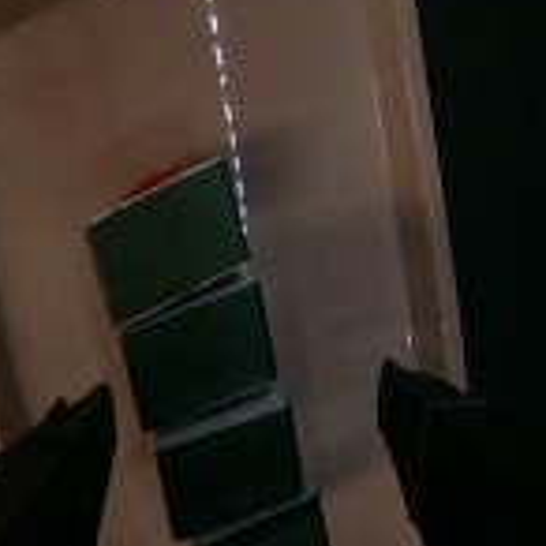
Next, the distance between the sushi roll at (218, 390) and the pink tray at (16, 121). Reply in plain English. 8.3 centimeters or so.
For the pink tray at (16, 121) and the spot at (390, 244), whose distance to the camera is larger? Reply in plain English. The spot at (390, 244) is farther.
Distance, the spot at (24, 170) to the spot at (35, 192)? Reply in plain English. About 0.6 centimeters.
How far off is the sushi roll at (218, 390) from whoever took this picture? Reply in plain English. 15.6 centimeters or so.
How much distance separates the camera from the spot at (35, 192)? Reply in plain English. Looks like 17.0 centimeters.
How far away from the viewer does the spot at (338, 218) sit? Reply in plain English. The spot at (338, 218) sits about 19.2 centimeters away.
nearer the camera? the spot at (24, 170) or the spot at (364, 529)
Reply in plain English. I'd say the spot at (24, 170).
